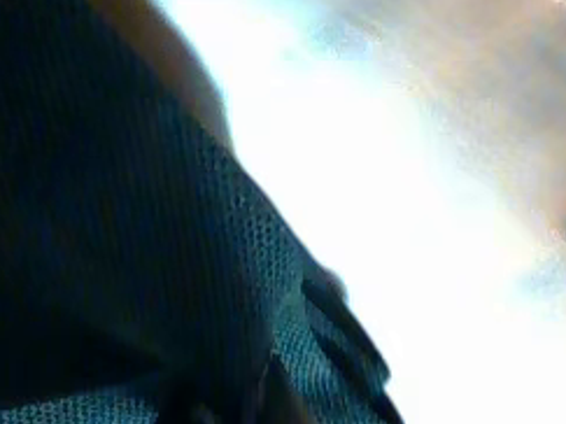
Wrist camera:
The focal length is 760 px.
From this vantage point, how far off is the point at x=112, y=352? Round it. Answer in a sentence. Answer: From where the picture was taken, the point at x=112, y=352 is about 9 centimeters away.
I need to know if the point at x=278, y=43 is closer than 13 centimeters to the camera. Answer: yes
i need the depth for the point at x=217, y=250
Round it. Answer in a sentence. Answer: The estimated depth of the point at x=217, y=250 from the camera is 9 centimeters.
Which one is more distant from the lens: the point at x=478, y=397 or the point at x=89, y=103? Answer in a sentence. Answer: Of the pair the point at x=478, y=397 and the point at x=89, y=103, the one farther out is the point at x=478, y=397.
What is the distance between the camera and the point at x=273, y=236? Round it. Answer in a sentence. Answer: Relative to the camera, the point at x=273, y=236 sits at a depth of 10 centimeters.
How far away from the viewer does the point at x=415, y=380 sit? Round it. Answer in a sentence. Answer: The depth of the point at x=415, y=380 is 13 centimeters.
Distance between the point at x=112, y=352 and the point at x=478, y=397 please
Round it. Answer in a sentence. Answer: The point at x=112, y=352 and the point at x=478, y=397 sit about 8 centimeters from each other.
